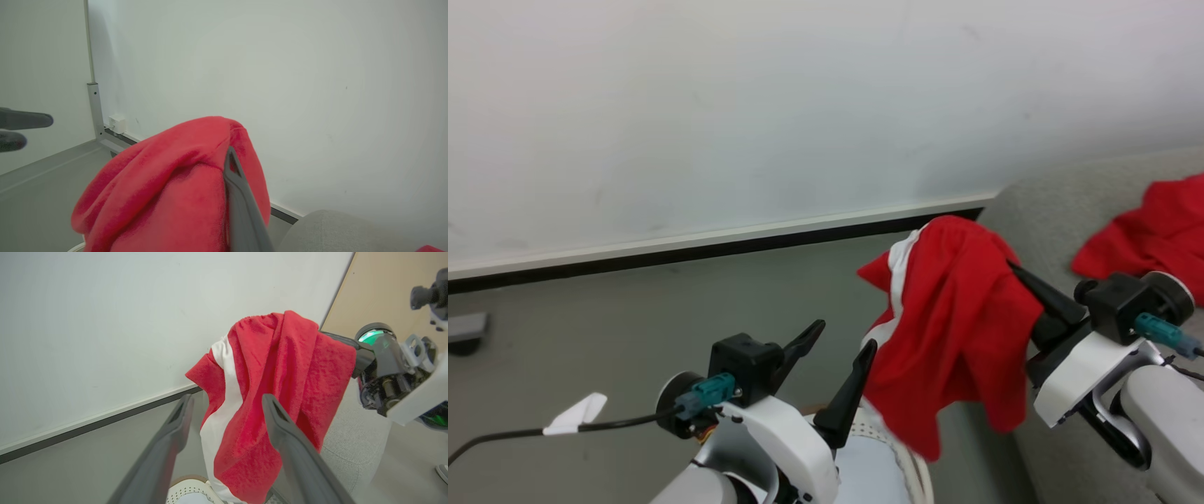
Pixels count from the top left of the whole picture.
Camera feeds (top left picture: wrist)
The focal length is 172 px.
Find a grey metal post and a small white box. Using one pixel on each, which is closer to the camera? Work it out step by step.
Grey metal post: pixel (92, 104), depth ≈ 81.0 cm
Small white box: pixel (117, 124), depth ≈ 97.2 cm
Comparison: 81.0 < 97.2
Answer: grey metal post
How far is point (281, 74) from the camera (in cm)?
56.8
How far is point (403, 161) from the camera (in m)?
0.50
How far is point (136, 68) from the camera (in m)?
0.83
